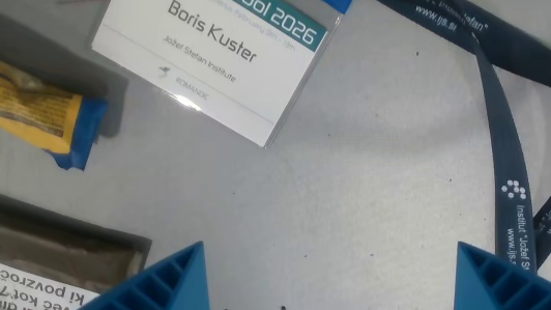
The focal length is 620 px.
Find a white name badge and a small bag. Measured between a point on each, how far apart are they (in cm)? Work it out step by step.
White name badge: pixel (222, 51), depth ≈ 32.9 cm
Small bag: pixel (65, 120), depth ≈ 31.6 cm
Difference in the image plane ≈ 8.5 cm
Depth difference = 32.9 - 31.6 = 1.3 cm
Total distance = sqrt(difference in the image plane^2 + depth difference^2) = sqrt(8.5^2 + 1.3^2) = 8.6 cm
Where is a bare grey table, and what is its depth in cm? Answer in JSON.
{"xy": [363, 191], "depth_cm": 36.2}
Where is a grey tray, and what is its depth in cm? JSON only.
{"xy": [71, 258], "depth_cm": 36.9}
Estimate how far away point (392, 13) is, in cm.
32.2
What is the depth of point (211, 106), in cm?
34.1
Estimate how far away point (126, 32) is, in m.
0.33
